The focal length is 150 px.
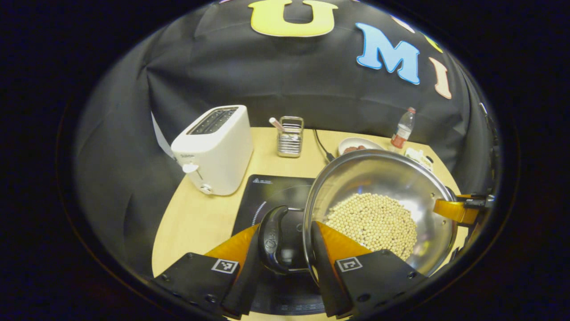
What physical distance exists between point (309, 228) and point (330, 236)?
0.082ft

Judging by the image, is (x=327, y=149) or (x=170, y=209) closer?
(x=170, y=209)

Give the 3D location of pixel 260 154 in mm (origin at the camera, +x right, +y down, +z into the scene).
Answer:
(-77, -28, 456)

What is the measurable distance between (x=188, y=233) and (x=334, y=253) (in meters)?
0.32

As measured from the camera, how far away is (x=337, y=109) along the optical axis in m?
0.50

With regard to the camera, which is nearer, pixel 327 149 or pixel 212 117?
pixel 212 117

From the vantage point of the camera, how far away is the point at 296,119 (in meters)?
0.44

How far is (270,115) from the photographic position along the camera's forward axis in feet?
1.76

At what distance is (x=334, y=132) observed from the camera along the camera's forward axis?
0.56 meters

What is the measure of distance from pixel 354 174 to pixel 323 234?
0.14 metres

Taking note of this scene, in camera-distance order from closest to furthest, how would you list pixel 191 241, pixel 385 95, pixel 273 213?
pixel 273 213 < pixel 191 241 < pixel 385 95

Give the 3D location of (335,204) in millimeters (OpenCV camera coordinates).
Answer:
(82, 78, 209)

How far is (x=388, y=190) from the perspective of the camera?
0.22m

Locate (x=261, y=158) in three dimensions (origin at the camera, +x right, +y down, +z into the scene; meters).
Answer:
(-0.071, -0.010, 0.439)

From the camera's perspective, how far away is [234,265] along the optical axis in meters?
0.06

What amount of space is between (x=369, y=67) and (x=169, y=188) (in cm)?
98.1

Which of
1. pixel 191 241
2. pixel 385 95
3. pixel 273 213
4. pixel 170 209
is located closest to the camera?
pixel 273 213

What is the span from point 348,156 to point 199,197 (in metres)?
0.36

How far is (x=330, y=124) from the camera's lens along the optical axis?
1.815 feet

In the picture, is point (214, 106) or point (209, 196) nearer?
point (209, 196)

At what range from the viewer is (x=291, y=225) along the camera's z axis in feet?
0.74

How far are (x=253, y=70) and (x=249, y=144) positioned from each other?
0.989 ft

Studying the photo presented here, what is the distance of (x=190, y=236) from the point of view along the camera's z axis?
22.6 cm
